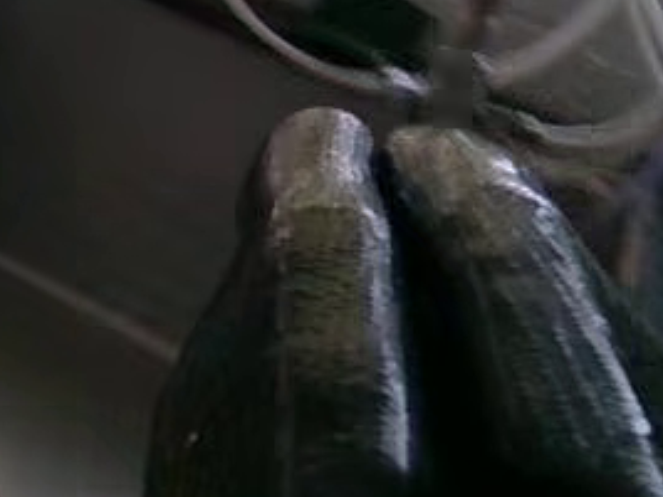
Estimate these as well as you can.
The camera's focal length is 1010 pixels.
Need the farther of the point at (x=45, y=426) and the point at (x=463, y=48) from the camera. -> the point at (x=45, y=426)
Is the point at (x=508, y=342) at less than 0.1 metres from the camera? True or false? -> true
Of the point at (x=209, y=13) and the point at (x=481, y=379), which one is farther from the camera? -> the point at (x=209, y=13)
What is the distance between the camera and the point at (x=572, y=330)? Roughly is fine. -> 0.06 metres
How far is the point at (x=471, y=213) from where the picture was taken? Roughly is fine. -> 0.07 metres
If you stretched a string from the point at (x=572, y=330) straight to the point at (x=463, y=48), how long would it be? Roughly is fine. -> 0.35 metres
